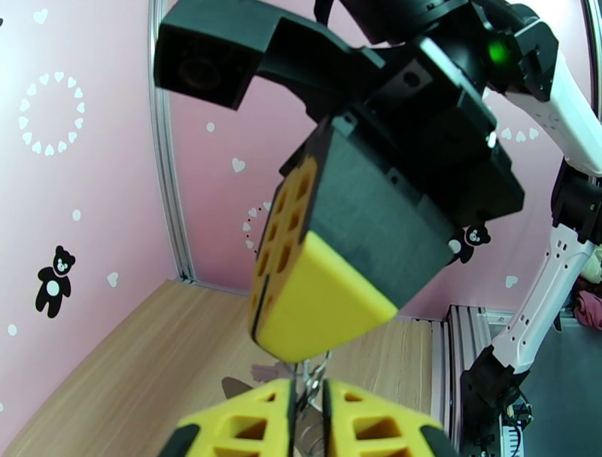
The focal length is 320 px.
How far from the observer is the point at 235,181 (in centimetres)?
73.1

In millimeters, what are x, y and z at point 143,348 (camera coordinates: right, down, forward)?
(-354, 243, 574)

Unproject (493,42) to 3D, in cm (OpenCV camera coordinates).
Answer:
(10.8, -11.2, 13.0)

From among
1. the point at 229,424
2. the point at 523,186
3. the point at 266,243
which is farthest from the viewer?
the point at 523,186

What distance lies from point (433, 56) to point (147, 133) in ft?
2.598

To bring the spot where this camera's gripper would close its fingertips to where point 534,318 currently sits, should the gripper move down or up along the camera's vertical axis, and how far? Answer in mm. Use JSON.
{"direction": "down", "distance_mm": 58}

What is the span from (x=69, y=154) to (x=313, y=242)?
2.171ft

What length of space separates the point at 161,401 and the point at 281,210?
524mm

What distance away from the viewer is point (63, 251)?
49.2 centimetres

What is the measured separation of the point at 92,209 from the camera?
56.6 cm

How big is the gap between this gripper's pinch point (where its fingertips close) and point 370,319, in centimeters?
3.0

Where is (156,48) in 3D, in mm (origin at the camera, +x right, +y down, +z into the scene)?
(-54, -66, 86)

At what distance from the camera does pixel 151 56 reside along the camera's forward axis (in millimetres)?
631

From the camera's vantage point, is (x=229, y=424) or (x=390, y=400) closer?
(x=229, y=424)

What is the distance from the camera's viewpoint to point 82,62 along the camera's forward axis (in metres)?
0.451

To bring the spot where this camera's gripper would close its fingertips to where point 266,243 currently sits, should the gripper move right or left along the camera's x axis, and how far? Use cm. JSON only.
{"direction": "left", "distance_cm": 1.7}

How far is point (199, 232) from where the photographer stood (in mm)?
830

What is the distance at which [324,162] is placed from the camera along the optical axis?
0.087 m

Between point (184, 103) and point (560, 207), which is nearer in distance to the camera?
point (560, 207)

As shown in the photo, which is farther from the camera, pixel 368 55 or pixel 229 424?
pixel 368 55

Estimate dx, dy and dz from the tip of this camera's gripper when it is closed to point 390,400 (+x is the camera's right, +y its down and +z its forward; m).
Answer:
(0.135, 0.227, 0.369)

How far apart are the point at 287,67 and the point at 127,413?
1.901 ft

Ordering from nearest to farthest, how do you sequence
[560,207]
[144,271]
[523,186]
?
[560,207] < [523,186] < [144,271]

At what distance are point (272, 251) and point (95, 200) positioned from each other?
66.3 cm

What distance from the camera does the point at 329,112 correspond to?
0.419 ft

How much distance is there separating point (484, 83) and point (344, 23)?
0.485 meters

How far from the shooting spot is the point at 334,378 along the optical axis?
512 mm
